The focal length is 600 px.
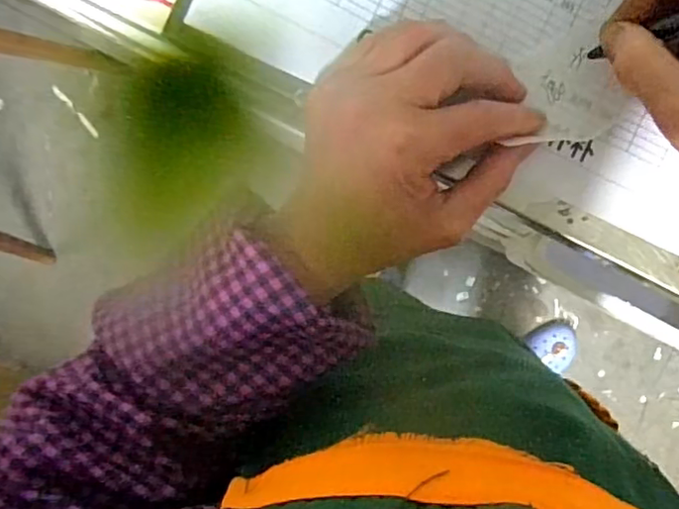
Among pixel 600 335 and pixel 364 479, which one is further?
pixel 600 335

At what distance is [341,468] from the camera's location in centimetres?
24.7

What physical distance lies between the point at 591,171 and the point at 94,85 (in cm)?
124.4

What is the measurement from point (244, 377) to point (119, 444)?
0.206ft

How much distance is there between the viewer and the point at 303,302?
277mm

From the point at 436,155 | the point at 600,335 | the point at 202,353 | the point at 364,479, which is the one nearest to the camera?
the point at 364,479

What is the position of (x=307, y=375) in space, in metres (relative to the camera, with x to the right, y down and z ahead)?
(-0.013, 0.061, 0.306)

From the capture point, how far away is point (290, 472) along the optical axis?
0.255 m

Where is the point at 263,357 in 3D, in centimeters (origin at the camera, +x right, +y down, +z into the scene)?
(-3.3, 5.0, 30.0)

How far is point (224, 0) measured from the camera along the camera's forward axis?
31.5cm

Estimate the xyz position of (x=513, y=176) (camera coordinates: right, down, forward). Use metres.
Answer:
(0.089, -0.039, 0.298)

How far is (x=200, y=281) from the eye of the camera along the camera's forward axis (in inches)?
11.69

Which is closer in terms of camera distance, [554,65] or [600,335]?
[554,65]

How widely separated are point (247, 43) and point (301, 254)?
103 mm

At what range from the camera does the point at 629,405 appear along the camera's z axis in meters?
1.233

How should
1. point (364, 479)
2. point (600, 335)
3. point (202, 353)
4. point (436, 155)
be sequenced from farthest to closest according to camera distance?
point (600, 335)
point (202, 353)
point (436, 155)
point (364, 479)

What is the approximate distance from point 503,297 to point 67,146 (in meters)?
0.920

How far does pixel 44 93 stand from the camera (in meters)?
1.322

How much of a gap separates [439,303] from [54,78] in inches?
33.44

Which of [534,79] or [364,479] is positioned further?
[534,79]

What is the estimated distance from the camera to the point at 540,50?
299 mm

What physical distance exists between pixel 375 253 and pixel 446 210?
40 mm

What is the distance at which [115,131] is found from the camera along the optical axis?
1405 mm
